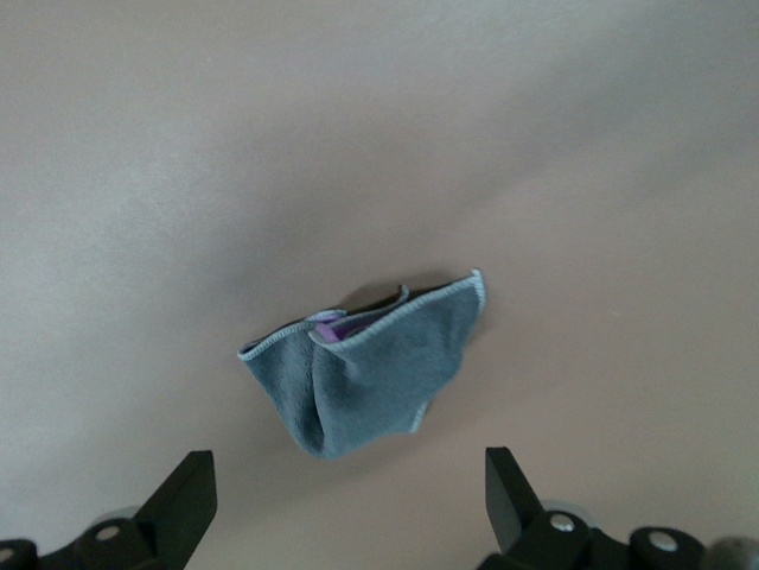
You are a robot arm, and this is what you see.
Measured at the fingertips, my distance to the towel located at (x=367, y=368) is 4.7in.
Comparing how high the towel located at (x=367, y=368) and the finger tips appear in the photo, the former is higher.
